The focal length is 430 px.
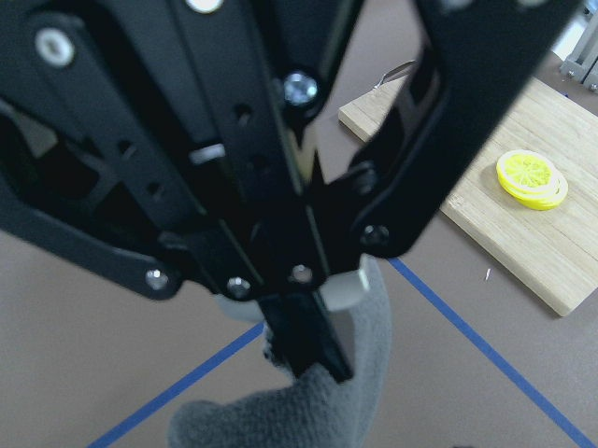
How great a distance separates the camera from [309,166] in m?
0.093

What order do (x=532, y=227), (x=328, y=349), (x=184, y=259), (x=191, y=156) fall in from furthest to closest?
(x=532, y=227) → (x=328, y=349) → (x=184, y=259) → (x=191, y=156)

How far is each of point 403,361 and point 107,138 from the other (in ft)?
1.152

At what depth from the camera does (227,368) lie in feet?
1.237

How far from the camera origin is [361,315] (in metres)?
0.160

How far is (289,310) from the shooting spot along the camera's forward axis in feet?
0.389

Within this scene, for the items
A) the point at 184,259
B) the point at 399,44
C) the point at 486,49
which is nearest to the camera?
the point at 486,49

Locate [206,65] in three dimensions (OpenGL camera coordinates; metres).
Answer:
(-0.015, 0.025, -0.069)

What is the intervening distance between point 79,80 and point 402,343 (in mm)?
364

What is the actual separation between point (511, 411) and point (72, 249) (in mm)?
369

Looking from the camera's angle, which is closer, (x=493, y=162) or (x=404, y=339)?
(x=404, y=339)

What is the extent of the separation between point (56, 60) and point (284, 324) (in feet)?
0.280

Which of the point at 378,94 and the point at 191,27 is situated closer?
the point at 191,27

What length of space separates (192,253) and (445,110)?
0.203 ft

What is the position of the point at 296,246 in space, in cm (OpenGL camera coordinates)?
(-0.1, -0.6, -9.9)

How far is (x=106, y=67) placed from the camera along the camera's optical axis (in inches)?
2.70

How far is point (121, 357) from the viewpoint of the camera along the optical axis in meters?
0.385

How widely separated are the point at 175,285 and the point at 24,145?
1.79 inches

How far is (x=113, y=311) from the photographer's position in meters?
0.409

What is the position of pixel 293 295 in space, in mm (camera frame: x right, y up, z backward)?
(-2, -19, -113)

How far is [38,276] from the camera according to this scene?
0.432m

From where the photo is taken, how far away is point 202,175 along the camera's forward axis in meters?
0.088

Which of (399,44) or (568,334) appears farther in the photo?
(399,44)
